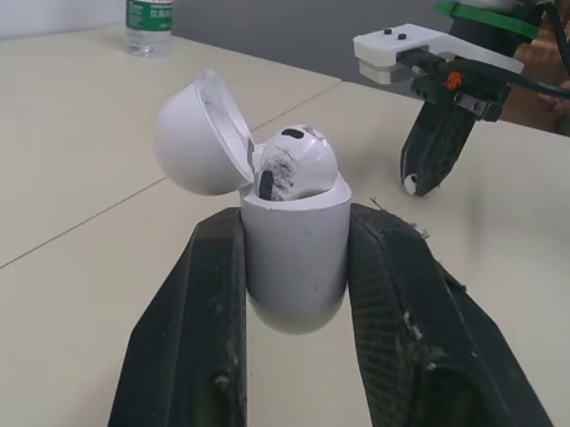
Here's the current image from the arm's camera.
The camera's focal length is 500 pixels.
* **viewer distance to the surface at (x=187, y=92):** 8.6 centimeters
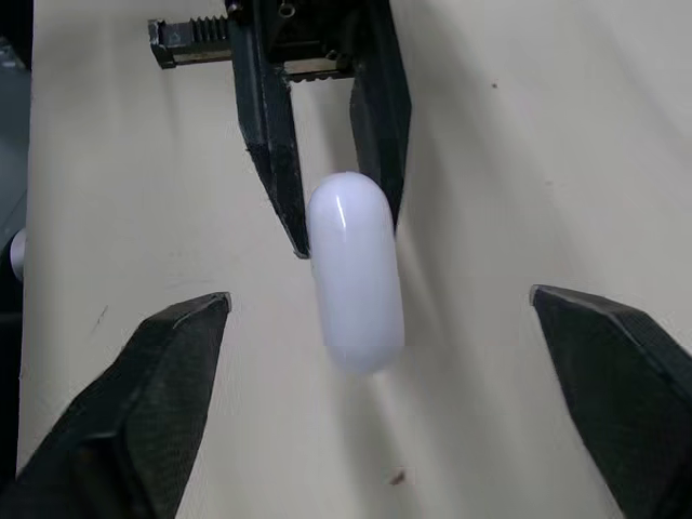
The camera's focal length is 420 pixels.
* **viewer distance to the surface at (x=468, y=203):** 19.3 centimeters
